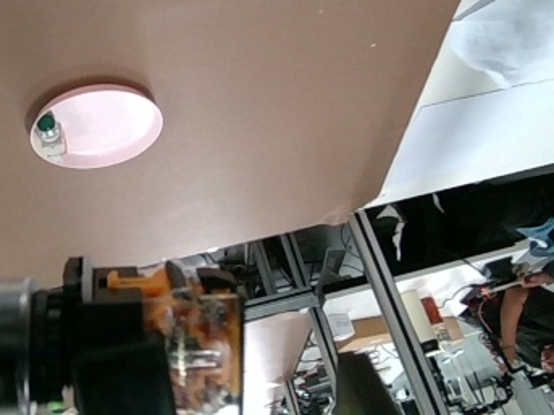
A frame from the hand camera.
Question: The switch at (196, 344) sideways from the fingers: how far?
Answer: Roughly 0.5 inches right.

